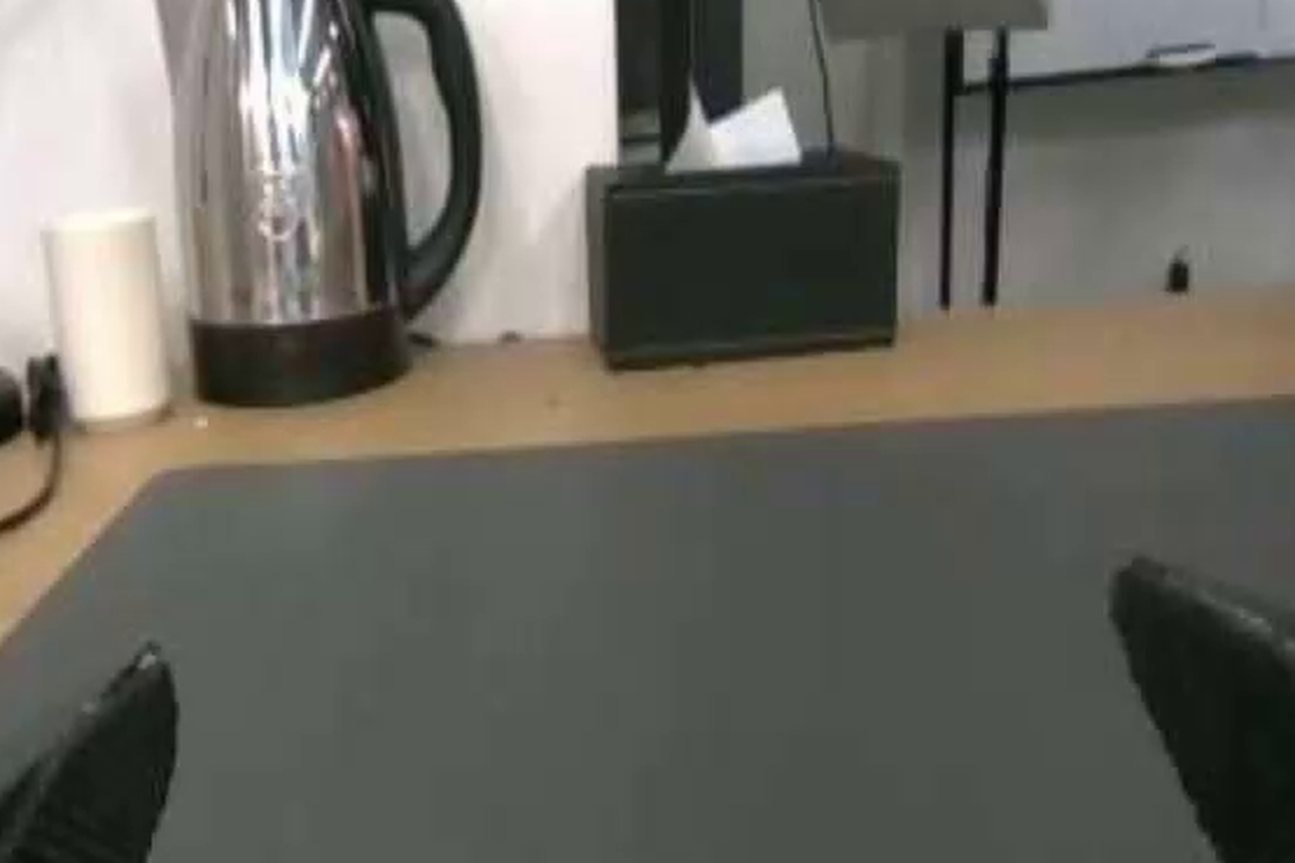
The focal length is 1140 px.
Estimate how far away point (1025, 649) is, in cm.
36.8
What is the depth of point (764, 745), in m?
0.327
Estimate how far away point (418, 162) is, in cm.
78.0
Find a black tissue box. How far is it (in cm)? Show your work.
Position in the image: (719, 264)
Edges: (590, 269), (897, 250)
Span in pixels = √((897 - 590)² + (269 - 250)²) = 308 px
Actual span ≈ 20.1 cm
Distance from the camera = focal length × actual span / span in pixels = 1140 × 20.1 / 308 = 74.4 cm
